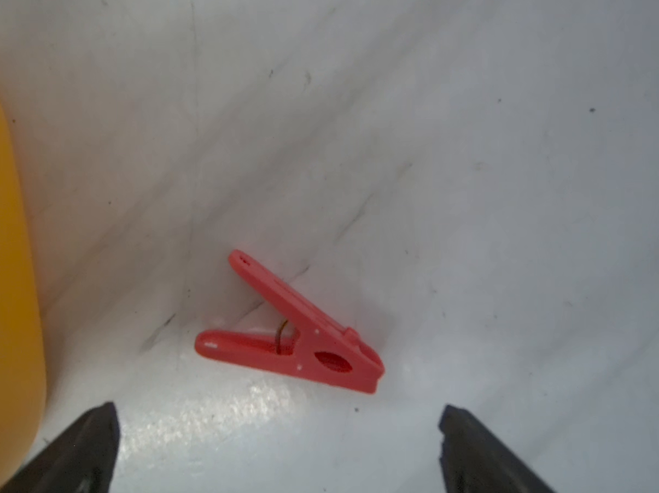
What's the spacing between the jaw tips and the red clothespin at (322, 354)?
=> 24 millimetres
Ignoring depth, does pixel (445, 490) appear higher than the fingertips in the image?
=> no
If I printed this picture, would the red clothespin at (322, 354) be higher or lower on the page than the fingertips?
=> higher
